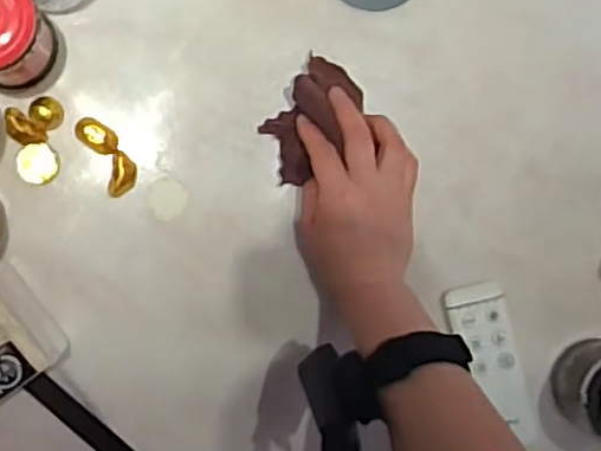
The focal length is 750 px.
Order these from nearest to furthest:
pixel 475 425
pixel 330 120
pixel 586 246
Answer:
pixel 475 425 < pixel 330 120 < pixel 586 246

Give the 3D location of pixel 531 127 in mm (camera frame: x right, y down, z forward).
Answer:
(186, -82, 644)

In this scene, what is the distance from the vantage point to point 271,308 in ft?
2.004

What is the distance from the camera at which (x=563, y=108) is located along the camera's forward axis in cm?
64.9

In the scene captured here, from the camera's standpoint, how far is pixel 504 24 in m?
0.624

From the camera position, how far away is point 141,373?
0.598 m

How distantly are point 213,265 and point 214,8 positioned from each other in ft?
0.683

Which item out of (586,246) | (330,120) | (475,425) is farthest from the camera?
(586,246)

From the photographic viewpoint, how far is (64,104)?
568 millimetres

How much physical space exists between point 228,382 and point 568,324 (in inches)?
11.32

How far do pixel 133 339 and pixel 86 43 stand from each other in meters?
0.241

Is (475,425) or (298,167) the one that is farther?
(298,167)

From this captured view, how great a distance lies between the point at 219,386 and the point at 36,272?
0.174m

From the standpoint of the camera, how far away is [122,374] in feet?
1.954

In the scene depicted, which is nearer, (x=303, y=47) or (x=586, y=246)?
(x=303, y=47)

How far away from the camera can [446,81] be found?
2.061 feet

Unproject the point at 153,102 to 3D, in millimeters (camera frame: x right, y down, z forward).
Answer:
(-119, -99, 587)

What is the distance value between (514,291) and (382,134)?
184mm

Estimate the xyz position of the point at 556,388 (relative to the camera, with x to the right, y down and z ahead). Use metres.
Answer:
(0.207, 0.133, 0.665)

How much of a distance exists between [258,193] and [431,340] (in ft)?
0.566

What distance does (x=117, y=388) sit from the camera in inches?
23.44

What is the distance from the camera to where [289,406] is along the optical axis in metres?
0.619

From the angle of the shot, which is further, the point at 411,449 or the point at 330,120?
the point at 330,120
